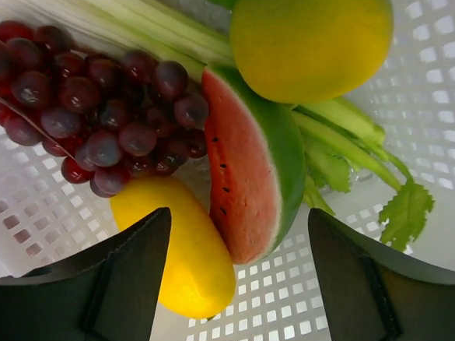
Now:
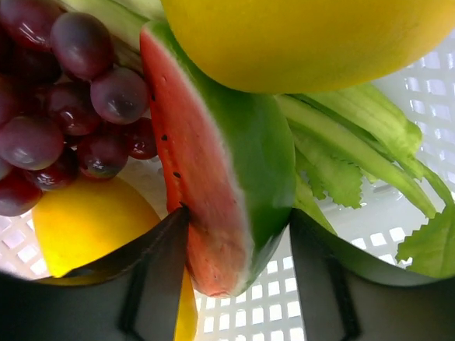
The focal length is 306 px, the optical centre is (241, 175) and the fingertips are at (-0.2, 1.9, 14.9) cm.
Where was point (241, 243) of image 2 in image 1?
[273, 204]
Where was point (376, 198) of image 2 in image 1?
[361, 185]
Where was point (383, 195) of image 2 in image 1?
[365, 183]
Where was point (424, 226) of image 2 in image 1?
[395, 197]
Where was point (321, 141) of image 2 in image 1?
[319, 141]
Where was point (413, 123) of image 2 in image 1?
[379, 125]
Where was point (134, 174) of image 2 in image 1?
[181, 175]
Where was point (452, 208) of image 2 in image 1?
[410, 179]
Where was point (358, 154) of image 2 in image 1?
[345, 149]
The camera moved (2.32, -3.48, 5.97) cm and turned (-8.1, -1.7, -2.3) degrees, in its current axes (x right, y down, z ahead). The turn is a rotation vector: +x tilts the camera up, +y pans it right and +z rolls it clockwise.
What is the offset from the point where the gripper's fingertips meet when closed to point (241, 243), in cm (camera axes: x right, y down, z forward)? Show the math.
Match in image 1: (273, 204)
Lens distortion: small
With the camera's turn undone = (273, 204) rotated by (8.1, 1.7, 2.3) degrees = (282, 162)
Disparity in y = 162 - 243 = -81 px
Pixels from centre = 162 - 175 = -13 px
Depth = (focal length * move down - pixels from centre * move ahead) / disparity = (306 * (-3.48) - (-13) * 5.97) / (-81) = (-1064.88 - (-77.61)) / (-81) = -987.27 / (-81) = 12.2 cm
Right of the camera = (x - centre x) * depth / focal length = (241 - 241) * 12.2 / 306 = 0.0 cm
Down from the camera = (y - centre y) * depth / focal length = (243 - 175) * 12.2 / 306 = 2.7 cm
Offset = (right, down, depth) - fingertips = (0.0, 2.7, 12.2) - (-0.2, 1.9, 14.9) = (0.2, 0.8, -2.7) cm
Is that point where the fingertips would close? maybe
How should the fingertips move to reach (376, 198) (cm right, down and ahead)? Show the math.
Match in image 1: (361, 185)
Lens distortion: small
With the camera's turn undone = (361, 185) rotated by (8.1, 1.7, 2.3) degrees = (373, 147)
Disparity in y = 147 - 198 = -51 px
Pixels from centre = 147 - 175 = -28 px
Depth = (focal length * move down - pixels from centre * move ahead) / disparity = (306 * (-3.48) - (-28) * 5.97) / (-51) = (-1064.88 - (-167.16)) / (-51) = -897.72 / (-51) = 17.6 cm
Right of the camera = (x - centre x) * depth / focal length = (376 - 241) * 17.6 / 306 = 7.8 cm
Down from the camera = (y - centre y) * depth / focal length = (198 - 175) * 17.6 / 306 = 1.3 cm
Offset = (right, down, depth) - fingertips = (7.8, 1.3, 17.6) - (-0.2, 1.9, 14.9) = (8.0, -0.6, 2.7) cm
Is that point where the fingertips would close? no
